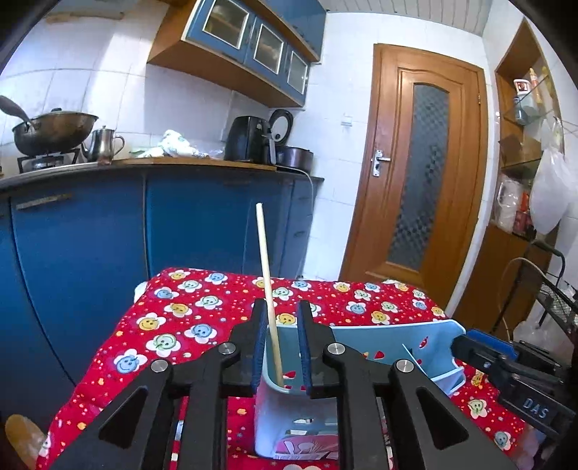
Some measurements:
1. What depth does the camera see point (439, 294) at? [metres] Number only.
1.276
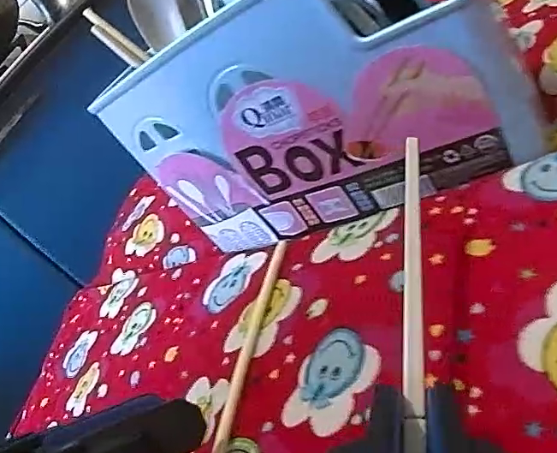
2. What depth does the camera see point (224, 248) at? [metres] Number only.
0.297
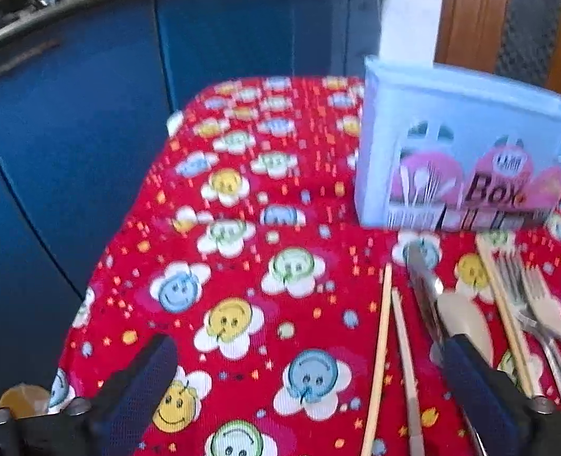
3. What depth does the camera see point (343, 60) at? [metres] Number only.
1.197
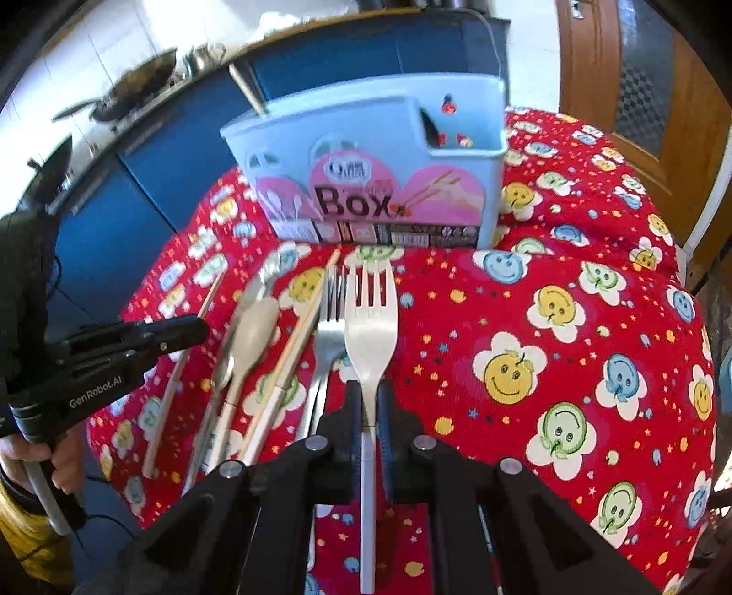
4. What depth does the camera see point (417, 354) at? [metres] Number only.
0.147
